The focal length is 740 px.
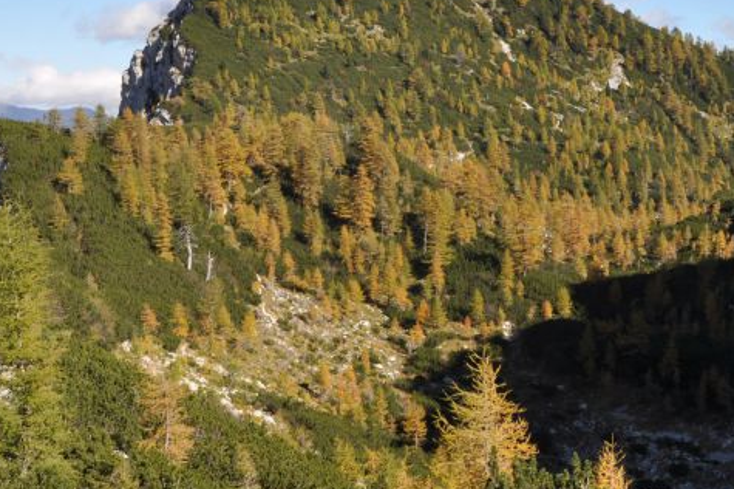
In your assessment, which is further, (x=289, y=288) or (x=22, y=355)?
(x=289, y=288)

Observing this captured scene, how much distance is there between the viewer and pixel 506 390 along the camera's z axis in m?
59.2

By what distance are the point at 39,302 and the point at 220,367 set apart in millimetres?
30759

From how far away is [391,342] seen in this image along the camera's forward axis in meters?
69.0

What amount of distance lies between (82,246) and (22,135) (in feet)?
56.3

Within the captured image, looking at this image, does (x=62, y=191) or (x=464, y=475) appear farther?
(x=62, y=191)

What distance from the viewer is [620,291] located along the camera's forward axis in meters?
74.2

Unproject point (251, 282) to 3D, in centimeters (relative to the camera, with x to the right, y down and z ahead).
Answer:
(-1038, 337, 7039)

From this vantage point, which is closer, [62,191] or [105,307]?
[105,307]

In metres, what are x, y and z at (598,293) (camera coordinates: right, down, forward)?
(24.73, 5.16, 76.66)

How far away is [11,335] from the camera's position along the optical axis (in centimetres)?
2411

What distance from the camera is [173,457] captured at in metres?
32.5

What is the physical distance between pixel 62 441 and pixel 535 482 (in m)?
14.6

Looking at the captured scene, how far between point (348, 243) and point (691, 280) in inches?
1401

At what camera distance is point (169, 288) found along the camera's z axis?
6297 cm

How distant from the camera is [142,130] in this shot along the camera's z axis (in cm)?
7974

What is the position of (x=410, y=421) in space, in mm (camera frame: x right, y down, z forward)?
(3341, 12719, 54401)

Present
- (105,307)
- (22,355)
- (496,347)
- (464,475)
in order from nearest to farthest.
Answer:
(22,355) → (464,475) → (105,307) → (496,347)

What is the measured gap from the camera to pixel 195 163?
8047 cm

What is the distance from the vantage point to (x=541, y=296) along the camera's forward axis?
78626mm

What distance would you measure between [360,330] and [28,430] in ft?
154

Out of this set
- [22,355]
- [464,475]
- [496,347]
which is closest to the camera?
[22,355]

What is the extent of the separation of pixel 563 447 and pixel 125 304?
33756 mm
